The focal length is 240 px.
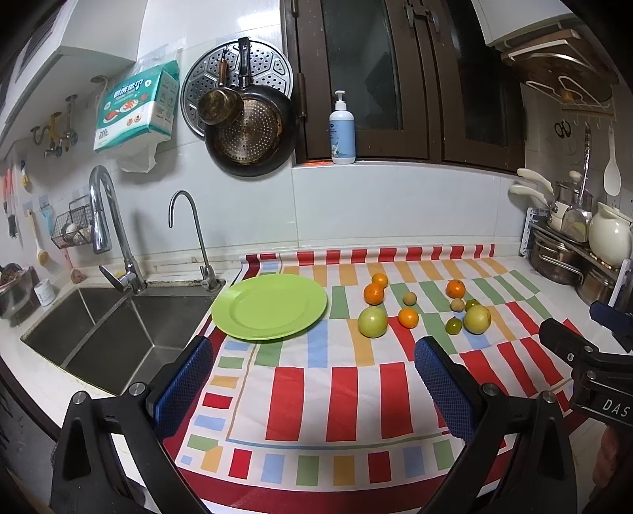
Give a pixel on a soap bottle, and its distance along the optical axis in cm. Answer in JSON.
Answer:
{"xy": [342, 131], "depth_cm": 49.4}

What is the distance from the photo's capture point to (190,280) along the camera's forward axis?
23.80 inches

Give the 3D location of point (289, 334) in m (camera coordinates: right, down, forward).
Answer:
(-0.038, 0.101, 0.362)

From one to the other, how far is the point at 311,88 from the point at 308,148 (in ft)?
0.550

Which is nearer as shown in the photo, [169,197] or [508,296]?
[508,296]

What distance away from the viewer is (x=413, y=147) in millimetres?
555

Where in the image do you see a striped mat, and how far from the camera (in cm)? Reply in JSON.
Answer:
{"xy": [340, 392], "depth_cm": 28.0}

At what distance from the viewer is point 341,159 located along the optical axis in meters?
0.532

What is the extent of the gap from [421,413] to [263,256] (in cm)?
50.1

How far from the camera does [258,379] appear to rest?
30.5 centimetres

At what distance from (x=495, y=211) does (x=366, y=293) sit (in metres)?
0.493

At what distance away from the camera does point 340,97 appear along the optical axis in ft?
1.537

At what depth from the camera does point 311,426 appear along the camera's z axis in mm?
238

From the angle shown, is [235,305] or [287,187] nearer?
[235,305]

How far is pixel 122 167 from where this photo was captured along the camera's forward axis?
18.63 inches

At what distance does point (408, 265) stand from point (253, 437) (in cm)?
51.2

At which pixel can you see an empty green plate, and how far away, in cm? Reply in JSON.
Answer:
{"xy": [269, 307], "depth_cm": 45.2}

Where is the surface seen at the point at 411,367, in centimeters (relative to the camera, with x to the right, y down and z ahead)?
(13.6, 13.8, 30.2)

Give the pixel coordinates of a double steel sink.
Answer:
(99,332)

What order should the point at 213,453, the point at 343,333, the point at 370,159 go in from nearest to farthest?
the point at 213,453 → the point at 343,333 → the point at 370,159

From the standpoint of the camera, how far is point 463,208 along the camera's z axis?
21.84 inches
